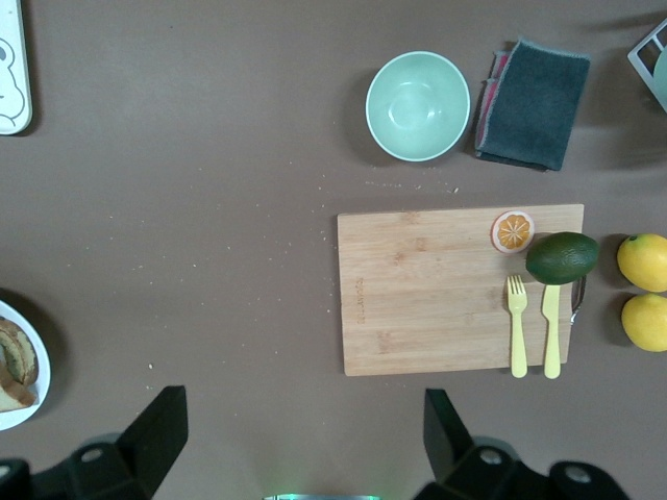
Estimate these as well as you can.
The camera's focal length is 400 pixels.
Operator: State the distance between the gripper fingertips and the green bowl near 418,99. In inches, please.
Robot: 16.9 inches.
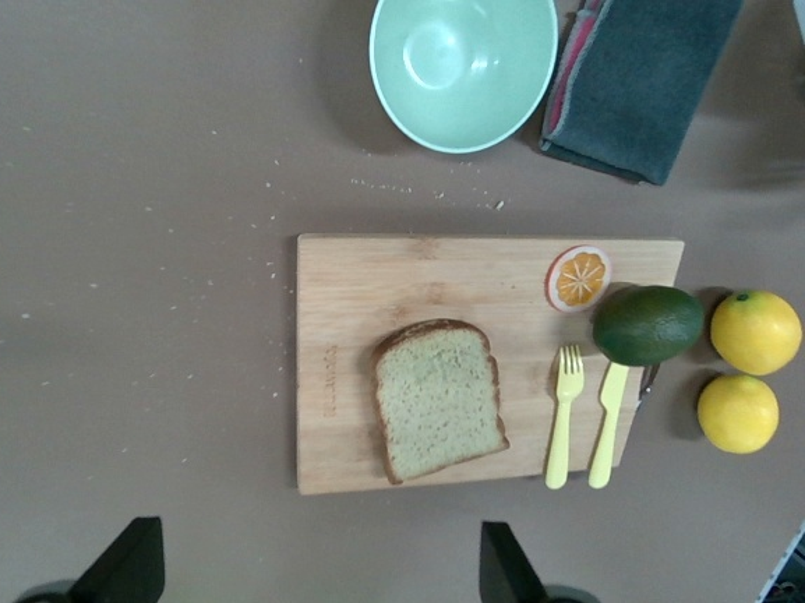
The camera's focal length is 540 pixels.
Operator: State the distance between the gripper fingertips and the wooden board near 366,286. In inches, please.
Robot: 11.0 inches.
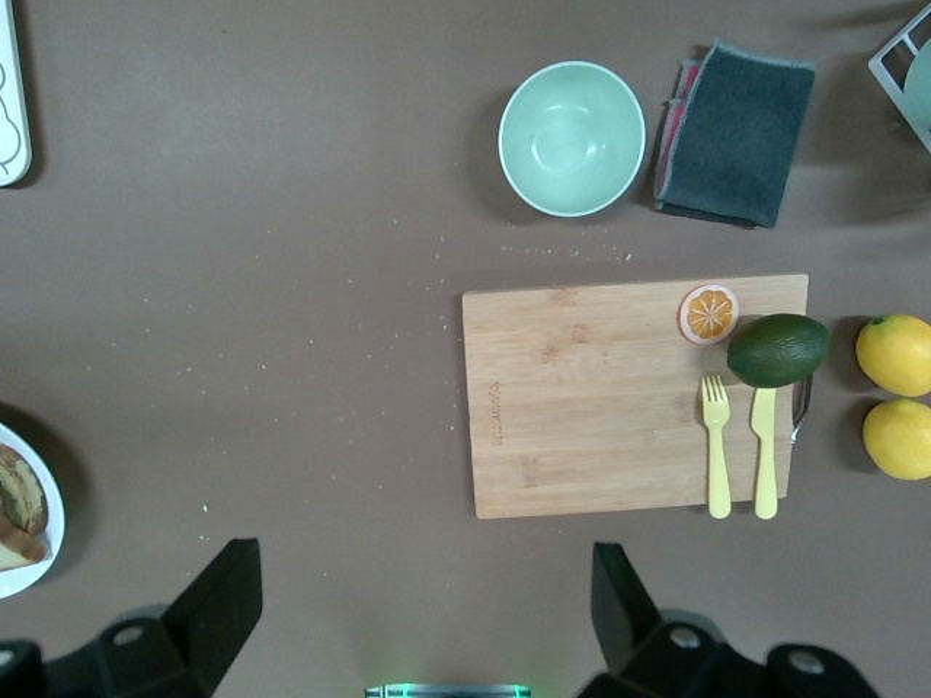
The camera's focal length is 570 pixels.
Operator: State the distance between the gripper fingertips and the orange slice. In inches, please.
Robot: 17.7 inches.
